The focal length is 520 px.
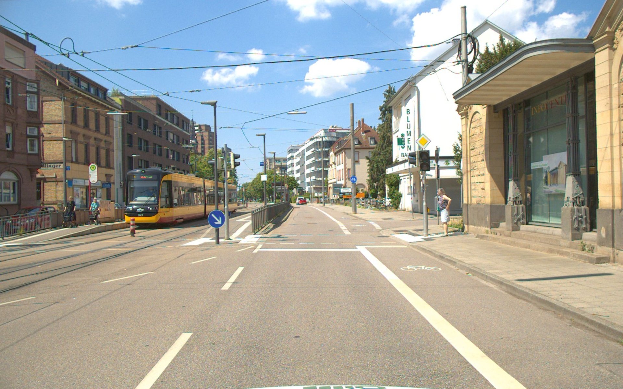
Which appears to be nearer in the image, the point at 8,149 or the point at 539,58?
the point at 539,58

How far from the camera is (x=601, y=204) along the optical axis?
1076cm

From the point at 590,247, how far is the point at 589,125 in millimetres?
2897

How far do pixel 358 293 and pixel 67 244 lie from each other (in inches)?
629

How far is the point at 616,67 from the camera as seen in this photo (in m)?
10.3

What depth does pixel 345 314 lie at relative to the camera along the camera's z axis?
6992mm

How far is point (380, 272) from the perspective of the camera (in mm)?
11186

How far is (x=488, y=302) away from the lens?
26.2 ft

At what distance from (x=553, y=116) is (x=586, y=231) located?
11.2 ft

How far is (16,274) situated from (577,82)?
14176 millimetres

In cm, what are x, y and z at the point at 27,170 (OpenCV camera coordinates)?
(-2408, -167, 4356)

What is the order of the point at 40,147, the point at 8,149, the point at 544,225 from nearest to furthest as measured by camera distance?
the point at 544,225 → the point at 8,149 → the point at 40,147

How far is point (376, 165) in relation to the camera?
231 ft

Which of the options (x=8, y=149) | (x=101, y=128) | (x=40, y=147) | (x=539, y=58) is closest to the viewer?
(x=539, y=58)

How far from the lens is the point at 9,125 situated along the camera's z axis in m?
41.4

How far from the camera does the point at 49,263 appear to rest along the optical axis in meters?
14.4

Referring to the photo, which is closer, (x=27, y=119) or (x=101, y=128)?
(x=27, y=119)

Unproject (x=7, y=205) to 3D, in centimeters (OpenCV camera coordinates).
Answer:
(-2408, 105, 4079)

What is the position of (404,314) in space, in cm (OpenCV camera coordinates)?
(120, 160, 713)

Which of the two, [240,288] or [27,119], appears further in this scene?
[27,119]

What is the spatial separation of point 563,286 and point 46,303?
8320 mm

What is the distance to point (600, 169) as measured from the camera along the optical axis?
1082cm

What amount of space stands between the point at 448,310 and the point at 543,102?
9.58m
